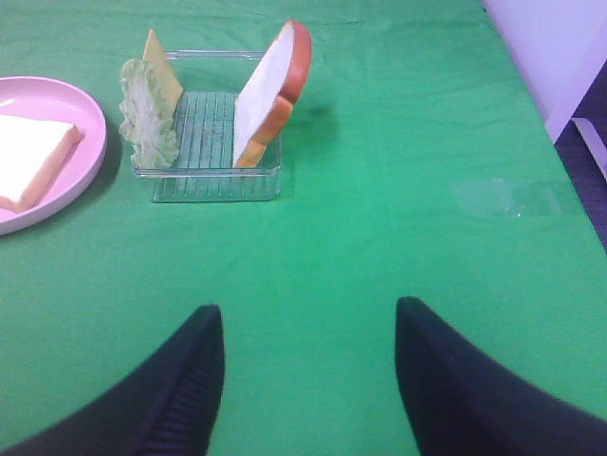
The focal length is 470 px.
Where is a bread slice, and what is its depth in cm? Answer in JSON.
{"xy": [266, 100], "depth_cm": 43.7}
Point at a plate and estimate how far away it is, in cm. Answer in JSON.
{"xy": [41, 99], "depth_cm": 52.0}
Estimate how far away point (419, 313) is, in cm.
10.7
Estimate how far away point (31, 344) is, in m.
0.36
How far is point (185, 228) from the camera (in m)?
0.44
